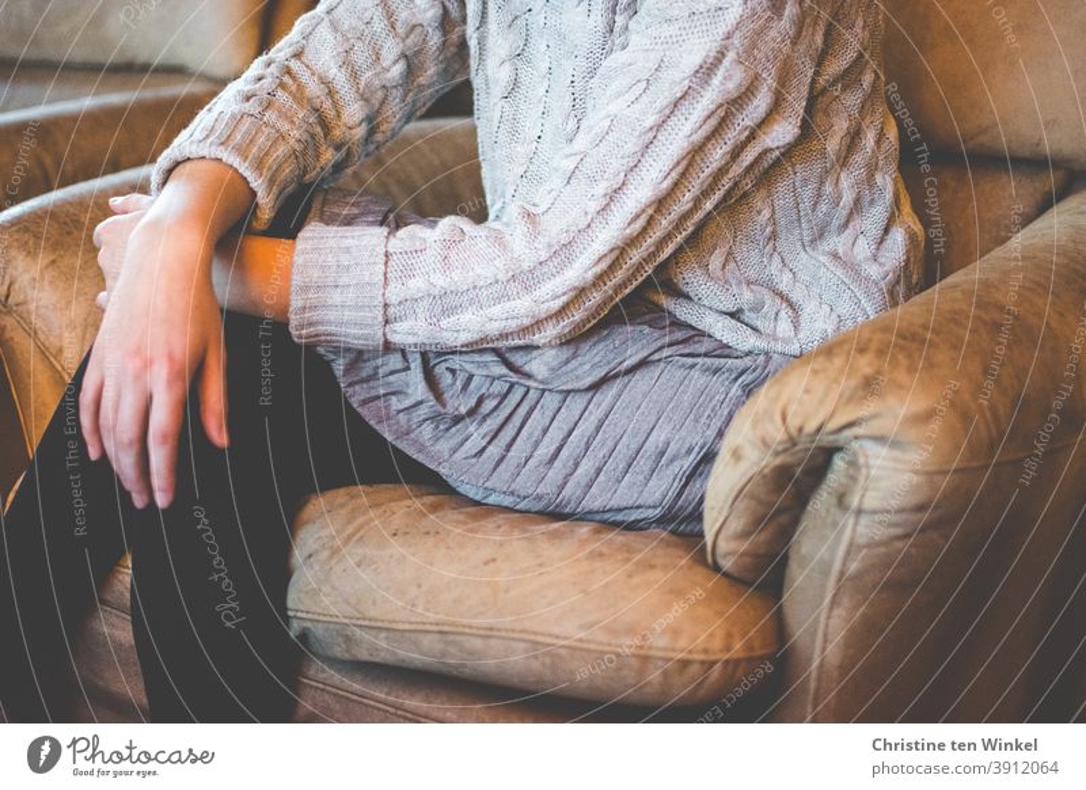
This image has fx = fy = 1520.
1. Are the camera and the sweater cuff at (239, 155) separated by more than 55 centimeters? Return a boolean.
True
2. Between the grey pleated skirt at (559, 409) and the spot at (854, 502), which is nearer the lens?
The spot at (854, 502)
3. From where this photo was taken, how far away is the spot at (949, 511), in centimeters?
Around 91 centimeters
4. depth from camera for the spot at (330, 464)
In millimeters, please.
Around 1094 millimeters
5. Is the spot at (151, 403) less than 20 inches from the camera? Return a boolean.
False
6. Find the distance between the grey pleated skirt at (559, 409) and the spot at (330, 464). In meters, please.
Around 0.17 meters
